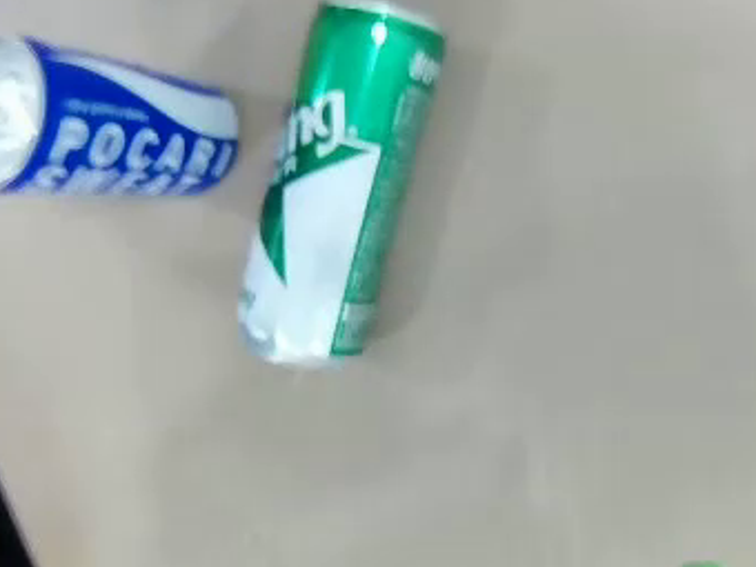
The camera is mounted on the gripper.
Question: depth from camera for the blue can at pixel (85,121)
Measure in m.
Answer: I'd estimate 0.23m.

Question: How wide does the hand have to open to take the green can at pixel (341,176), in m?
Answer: Around 0.05m, I'd say.

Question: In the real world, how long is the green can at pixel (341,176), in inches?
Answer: around 5in

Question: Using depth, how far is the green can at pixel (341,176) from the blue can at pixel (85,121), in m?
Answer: 0.09m

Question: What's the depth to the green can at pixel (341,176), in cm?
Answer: The camera is 28cm from the green can at pixel (341,176).

